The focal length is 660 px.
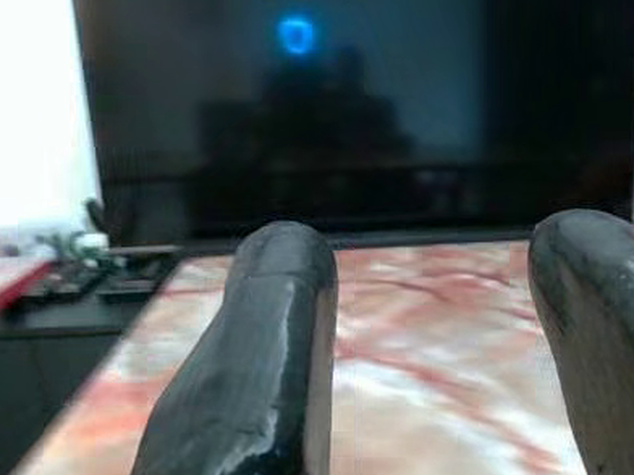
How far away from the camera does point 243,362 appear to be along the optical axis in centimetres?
6.4

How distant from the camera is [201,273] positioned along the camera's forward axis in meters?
0.79

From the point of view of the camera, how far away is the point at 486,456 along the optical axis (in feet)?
1.23

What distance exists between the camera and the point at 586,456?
0.08m

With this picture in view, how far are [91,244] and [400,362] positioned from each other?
1032 millimetres

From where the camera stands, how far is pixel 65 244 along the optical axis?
1.43m

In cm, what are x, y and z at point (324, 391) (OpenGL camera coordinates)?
(0.1, -1.7, -6.9)

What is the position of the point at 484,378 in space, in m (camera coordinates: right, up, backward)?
(0.124, -0.105, -0.471)

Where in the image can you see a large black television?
(355,50)

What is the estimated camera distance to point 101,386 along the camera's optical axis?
508 millimetres

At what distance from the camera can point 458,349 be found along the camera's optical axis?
524mm

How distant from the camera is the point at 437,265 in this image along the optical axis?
0.76 meters
